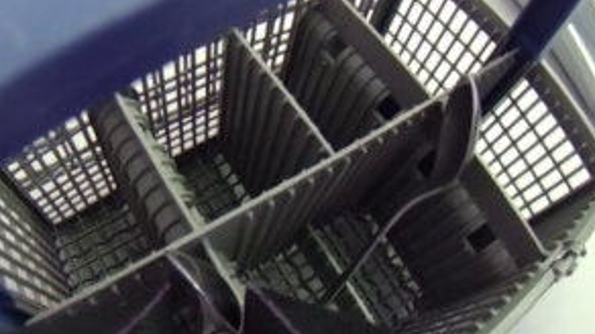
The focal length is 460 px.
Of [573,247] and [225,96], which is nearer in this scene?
[573,247]

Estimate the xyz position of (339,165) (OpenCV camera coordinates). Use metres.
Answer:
(0.014, 0.000, 0.157)

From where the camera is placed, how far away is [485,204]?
0.580 ft

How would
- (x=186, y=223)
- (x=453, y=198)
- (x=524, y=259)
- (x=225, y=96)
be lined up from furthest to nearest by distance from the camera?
(x=225, y=96)
(x=453, y=198)
(x=524, y=259)
(x=186, y=223)

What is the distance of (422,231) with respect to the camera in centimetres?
21.2

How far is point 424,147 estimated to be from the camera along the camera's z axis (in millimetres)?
186

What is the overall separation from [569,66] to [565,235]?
26.3 cm

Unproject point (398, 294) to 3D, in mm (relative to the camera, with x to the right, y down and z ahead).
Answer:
(54, 64, 229)

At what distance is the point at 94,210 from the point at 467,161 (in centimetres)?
17.6

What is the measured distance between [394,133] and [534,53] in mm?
73

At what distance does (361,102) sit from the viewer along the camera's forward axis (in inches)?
7.95

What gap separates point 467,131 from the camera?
0.532ft

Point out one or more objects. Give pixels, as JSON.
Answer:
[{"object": "cutlery handle", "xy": [217, 330]}]

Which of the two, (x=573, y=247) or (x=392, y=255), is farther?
(x=392, y=255)

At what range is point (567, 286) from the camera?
272 millimetres

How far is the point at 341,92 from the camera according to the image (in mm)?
207

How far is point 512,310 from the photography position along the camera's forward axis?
0.14 m

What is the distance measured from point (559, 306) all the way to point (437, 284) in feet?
0.41
